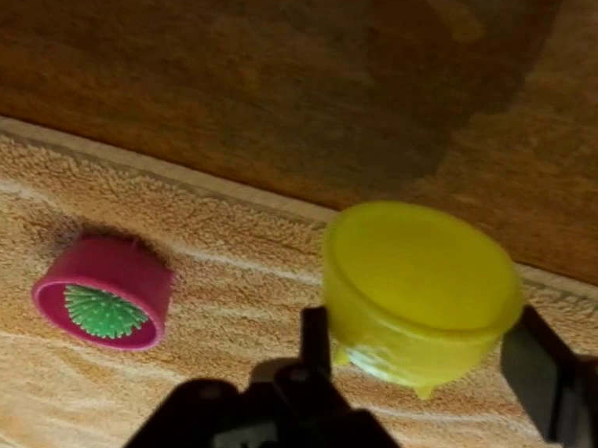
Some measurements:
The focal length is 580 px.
Query: Find the distance between the green spiky ball and the camera. (in millimetres) A rough figure will do. Leave out the unit.
Result: 266
Query: Find the true width of the green spiky ball. (in millimetres) A rough figure will do. Leave out the unit.
Result: 36
